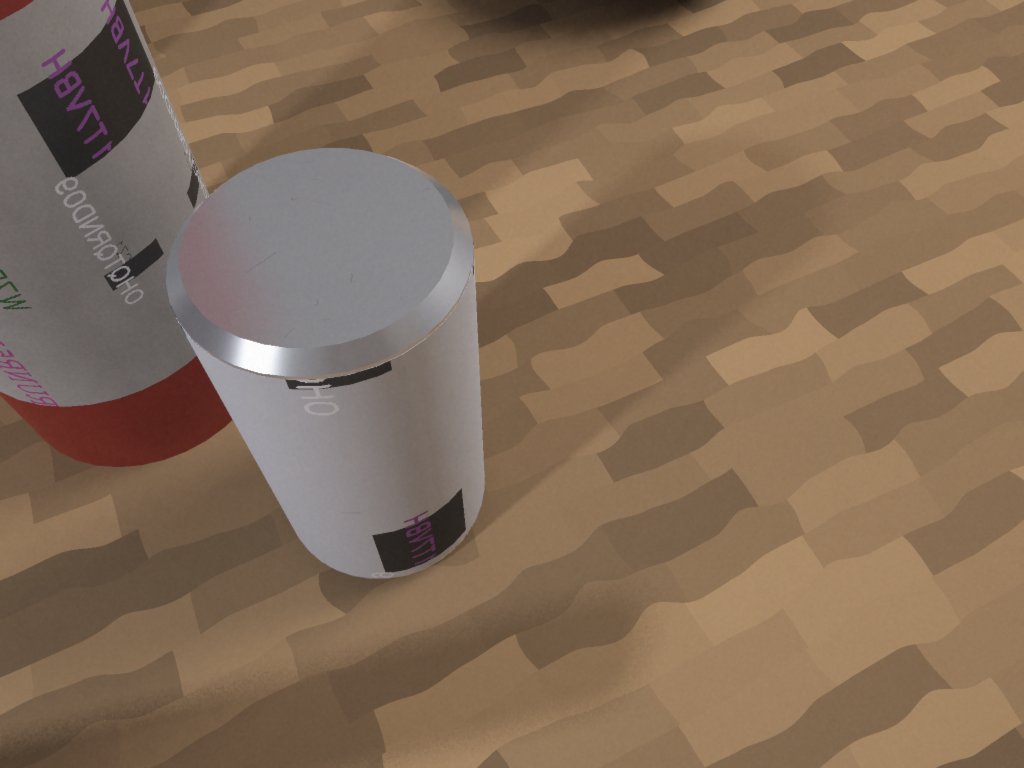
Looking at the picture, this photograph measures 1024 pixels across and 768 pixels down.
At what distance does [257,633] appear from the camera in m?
0.244

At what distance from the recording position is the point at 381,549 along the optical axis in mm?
229

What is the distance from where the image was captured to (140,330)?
0.228 m

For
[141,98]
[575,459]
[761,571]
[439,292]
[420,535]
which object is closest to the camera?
[439,292]

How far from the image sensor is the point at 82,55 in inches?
6.87

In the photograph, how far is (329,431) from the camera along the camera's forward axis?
0.172m

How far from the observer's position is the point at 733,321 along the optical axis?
31.2 centimetres

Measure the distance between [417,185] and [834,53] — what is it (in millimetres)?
324

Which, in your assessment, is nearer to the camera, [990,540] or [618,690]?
[618,690]

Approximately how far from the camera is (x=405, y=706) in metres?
0.232

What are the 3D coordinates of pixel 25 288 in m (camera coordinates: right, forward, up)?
(-0.122, 0.199, 0.024)

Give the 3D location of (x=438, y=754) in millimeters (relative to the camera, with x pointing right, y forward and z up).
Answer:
(-21, 225, -105)

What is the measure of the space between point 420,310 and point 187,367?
0.412 feet

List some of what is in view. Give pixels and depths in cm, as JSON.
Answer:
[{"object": "can", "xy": [344, 349], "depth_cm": 15.4}]

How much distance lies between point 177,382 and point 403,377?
0.398ft

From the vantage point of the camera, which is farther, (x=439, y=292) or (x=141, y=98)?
(x=141, y=98)

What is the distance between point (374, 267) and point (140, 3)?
14.41 inches

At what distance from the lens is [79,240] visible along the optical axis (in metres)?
0.197
